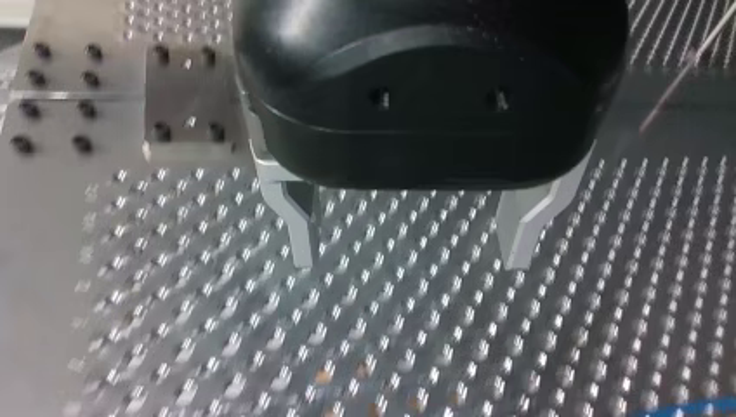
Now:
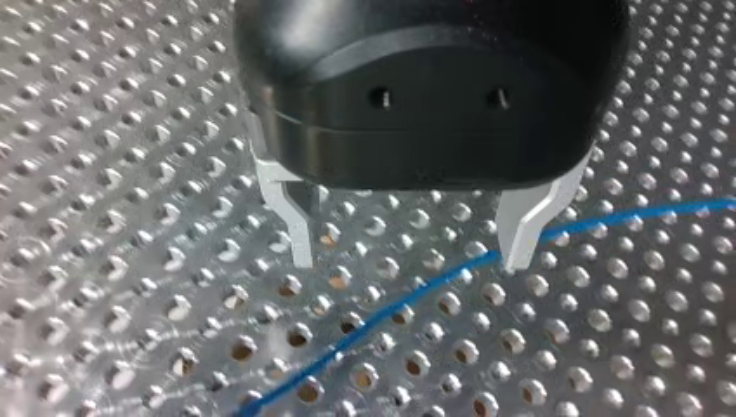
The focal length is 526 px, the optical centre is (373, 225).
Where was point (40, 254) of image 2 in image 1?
out of view
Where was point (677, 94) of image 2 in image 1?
[705, 273]
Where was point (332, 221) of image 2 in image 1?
[419, 392]
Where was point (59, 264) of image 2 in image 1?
out of view
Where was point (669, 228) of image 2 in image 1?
[711, 405]
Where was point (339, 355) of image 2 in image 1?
out of view
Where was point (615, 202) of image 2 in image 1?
[662, 378]
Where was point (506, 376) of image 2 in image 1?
out of view
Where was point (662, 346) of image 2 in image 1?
out of view
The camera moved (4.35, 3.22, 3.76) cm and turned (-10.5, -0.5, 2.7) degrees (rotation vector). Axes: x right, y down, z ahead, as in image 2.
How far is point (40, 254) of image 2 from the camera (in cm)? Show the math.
In image 1: out of view, so can't triangulate
Depth ≈ 19.2 cm
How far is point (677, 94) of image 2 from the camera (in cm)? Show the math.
In image 1: (705, 273)
Lens distortion: small
Corrected for the turn = (705, 273) rotated by (10.5, 0.5, -2.7) degrees = (712, 160)
Parallax in y = 160 − 94 = 66 px
Pixels from centre = 160 − 225 = -65 px
Depth = (focal length × move down − pixels from centre × move ahead) / parallax = (526 × 3.22 − (-65) × 3.76) / 66 = (1693.72 − (-244.4)) / 66 = 1938.12 / 66 = 29.4 cm
